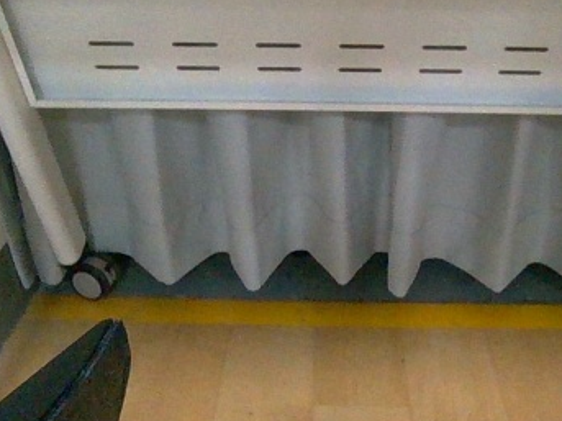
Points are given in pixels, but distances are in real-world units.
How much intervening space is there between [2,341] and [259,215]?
367mm

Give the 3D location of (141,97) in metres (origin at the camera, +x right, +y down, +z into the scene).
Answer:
(-0.163, -0.134, 0.779)

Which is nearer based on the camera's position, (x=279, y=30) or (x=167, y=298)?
(x=279, y=30)

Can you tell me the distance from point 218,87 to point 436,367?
43.9cm

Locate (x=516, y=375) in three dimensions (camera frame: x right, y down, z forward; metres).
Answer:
(0.295, 0.207, 0.805)

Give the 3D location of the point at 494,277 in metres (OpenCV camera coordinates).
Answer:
(0.292, 0.092, 0.884)

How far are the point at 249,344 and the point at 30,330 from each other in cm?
29.3

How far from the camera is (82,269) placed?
924 millimetres

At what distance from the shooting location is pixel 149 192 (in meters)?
0.864

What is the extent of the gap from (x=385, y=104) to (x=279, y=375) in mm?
357

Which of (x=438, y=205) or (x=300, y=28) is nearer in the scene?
(x=300, y=28)

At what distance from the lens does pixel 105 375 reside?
0.306 ft

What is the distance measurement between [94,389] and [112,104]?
0.731 meters

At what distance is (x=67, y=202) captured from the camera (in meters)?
0.871

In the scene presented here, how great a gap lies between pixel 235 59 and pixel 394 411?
45.4cm

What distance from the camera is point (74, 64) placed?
75.1 centimetres

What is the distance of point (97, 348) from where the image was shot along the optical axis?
0.302 ft

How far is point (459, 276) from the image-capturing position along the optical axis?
93.4 cm

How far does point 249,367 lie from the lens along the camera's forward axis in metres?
0.828

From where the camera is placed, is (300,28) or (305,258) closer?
(300,28)

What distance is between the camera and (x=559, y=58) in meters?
0.711
